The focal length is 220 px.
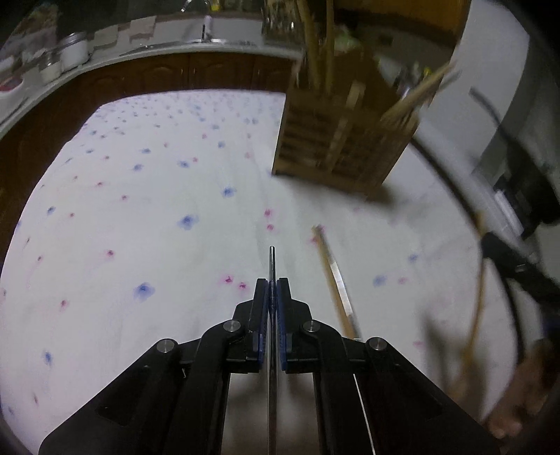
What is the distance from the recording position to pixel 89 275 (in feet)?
0.473

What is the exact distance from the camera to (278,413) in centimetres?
11.5

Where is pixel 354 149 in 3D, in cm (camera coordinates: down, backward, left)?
(-9.2, -22.1, -9.6)

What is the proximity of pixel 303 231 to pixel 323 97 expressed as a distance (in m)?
0.141

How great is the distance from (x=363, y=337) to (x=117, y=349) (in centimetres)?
20.7

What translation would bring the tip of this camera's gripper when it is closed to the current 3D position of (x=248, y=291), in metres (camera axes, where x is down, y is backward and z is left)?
(0.016, -0.043, 0.018)

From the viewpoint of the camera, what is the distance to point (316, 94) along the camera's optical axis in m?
0.180

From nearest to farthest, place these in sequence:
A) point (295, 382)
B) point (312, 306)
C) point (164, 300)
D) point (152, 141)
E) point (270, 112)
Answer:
point (295, 382), point (164, 300), point (312, 306), point (152, 141), point (270, 112)

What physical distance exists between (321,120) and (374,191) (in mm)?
123

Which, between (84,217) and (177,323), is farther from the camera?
(84,217)

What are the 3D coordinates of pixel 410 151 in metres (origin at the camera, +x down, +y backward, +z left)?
(-0.195, -0.428, -0.348)

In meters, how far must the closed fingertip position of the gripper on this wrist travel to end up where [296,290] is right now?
0.058

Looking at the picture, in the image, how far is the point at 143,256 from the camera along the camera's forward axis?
0.170 metres

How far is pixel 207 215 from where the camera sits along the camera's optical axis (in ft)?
0.693

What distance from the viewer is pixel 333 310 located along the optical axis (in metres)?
0.175

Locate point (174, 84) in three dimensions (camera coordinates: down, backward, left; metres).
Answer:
(-0.800, -0.908, 0.523)

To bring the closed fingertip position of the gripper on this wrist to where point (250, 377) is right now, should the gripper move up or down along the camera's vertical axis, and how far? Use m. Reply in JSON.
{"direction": "down", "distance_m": 0.073}

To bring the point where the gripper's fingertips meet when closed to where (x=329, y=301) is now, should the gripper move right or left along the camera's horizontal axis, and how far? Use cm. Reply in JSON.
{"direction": "right", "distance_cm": 5.3}

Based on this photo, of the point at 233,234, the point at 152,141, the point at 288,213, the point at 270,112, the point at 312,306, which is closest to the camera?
the point at 312,306

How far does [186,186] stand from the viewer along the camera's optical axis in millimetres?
229

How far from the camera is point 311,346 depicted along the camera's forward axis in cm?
7.3

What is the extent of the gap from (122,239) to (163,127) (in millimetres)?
222

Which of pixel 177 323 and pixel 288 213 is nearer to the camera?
pixel 177 323

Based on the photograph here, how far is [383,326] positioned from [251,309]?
151mm

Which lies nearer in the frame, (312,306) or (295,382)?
(295,382)

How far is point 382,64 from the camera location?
0.741 metres
